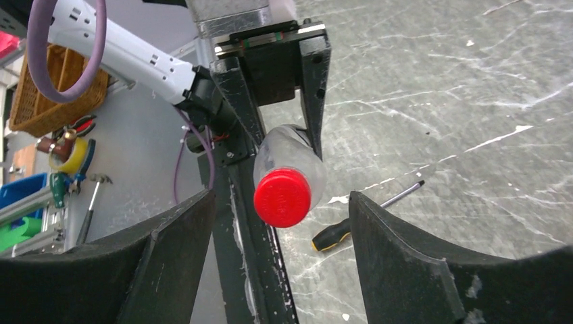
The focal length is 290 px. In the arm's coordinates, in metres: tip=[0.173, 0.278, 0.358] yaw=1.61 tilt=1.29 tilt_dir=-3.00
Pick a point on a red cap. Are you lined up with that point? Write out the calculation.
Red cap: at (282, 197)
Going straight down, the gripper lands at: (287, 202)
Gap right in the image ~ -0.002 m
Gap up in the image ~ 0.003 m
Image right, in the arm's axes = (cos(yaw), sin(yaw)) = (cos(1.61), sin(1.61)) = (-0.039, 0.999)
Image up, in the arm's axes = (-sin(yaw), cos(yaw)) = (-0.999, -0.039)
Move = gap right * image right + gap up * image up = -0.002 * (-0.039, 0.999) + 0.003 * (-0.999, -0.039) = (-0.003, -0.002) m
Goal = tip + move = (0.173, 0.278) + (-0.003, -0.002) = (0.170, 0.276) m
Length of the move = sqrt((-0.003)**2 + (-0.002)**2) = 0.004 m
Lined up (within 0.02 m)? 0.004 < 0.02, so yes
